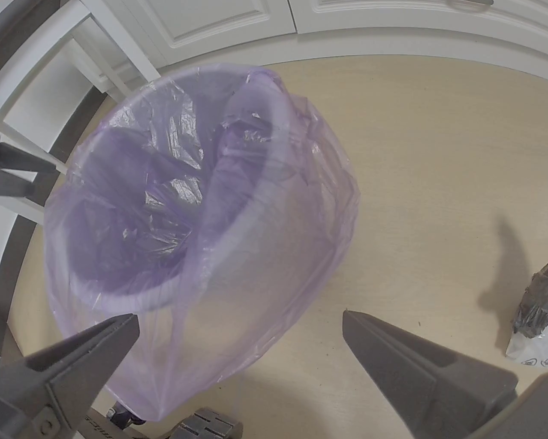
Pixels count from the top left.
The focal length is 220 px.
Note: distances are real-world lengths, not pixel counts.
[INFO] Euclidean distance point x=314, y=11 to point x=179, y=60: 412 mm
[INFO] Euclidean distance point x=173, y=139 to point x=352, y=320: 230 mm
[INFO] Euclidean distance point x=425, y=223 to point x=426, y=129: 184 mm
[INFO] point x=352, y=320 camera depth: 92 mm
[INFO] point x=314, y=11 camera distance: 375 mm
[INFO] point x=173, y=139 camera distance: 216 mm
